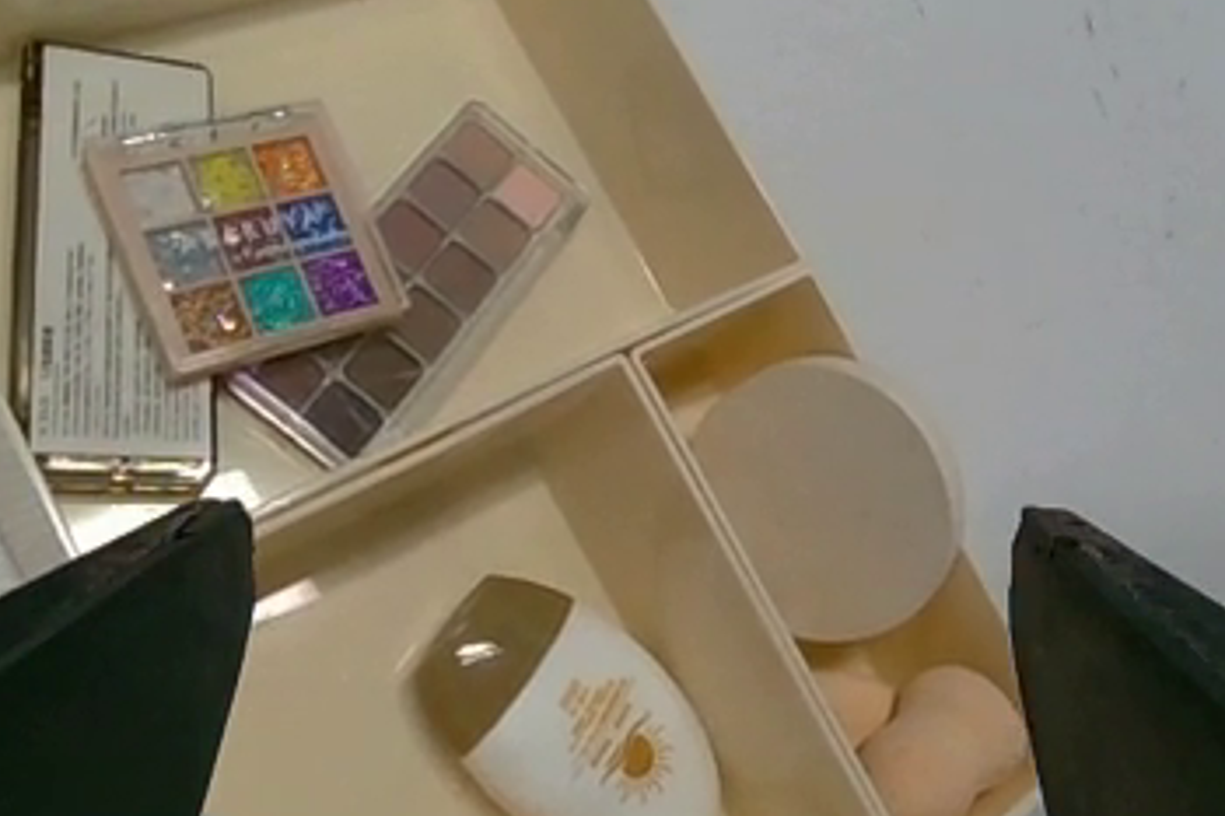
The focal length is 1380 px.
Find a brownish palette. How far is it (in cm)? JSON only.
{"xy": [439, 250], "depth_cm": 42.9}
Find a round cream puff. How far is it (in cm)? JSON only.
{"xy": [827, 495], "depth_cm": 41.3}
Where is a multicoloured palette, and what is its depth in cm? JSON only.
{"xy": [236, 239], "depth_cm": 38.6}
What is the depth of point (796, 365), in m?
0.413
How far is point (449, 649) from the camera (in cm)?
37.4
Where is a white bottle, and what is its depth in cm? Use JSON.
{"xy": [568, 726], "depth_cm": 37.5}
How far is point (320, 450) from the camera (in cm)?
38.8
